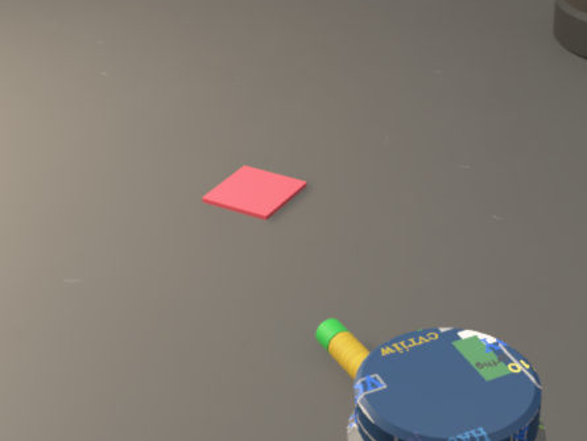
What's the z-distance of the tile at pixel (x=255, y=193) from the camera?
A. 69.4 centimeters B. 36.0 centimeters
A. 69.4 centimeters
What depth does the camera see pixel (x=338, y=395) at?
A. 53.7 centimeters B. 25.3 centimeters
A. 53.7 centimeters
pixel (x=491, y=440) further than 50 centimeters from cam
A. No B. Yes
A. No
